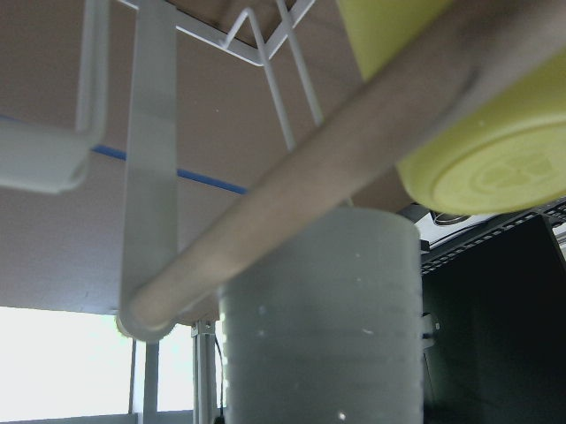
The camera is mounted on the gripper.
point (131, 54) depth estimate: 243 millimeters
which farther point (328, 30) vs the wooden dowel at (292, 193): point (328, 30)
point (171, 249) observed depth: 145 millimeters
